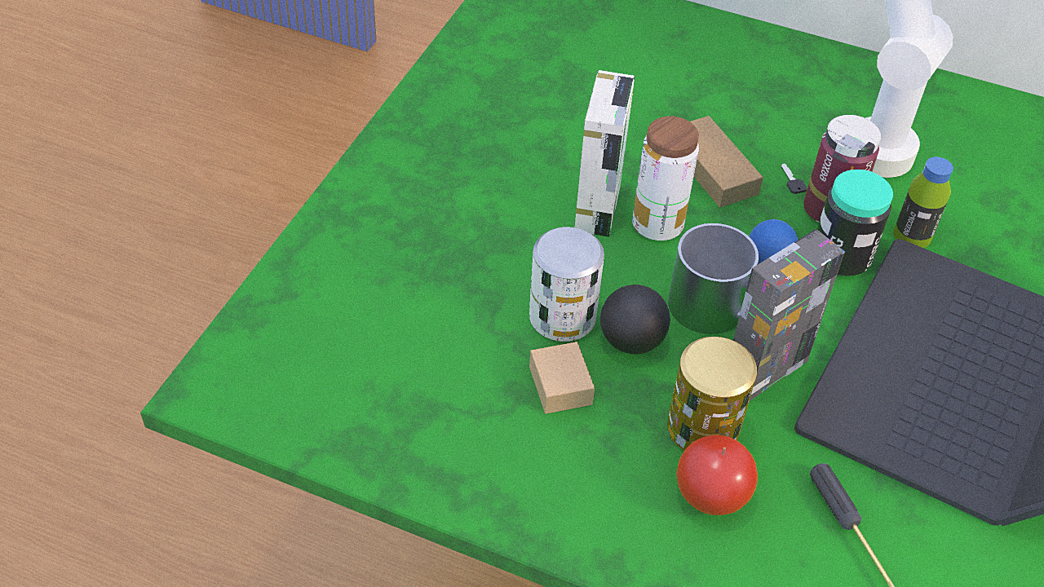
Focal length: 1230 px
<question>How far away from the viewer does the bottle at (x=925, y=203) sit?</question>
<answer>1.39 m</answer>
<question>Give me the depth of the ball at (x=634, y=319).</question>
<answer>1.27 m</answer>
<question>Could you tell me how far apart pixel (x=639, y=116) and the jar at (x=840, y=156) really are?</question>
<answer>0.30 m</answer>
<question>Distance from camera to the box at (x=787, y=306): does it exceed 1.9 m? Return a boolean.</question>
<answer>False</answer>
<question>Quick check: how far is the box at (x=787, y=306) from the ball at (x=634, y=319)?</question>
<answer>0.16 m</answer>
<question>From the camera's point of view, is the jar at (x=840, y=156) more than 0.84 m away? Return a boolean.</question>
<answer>True</answer>
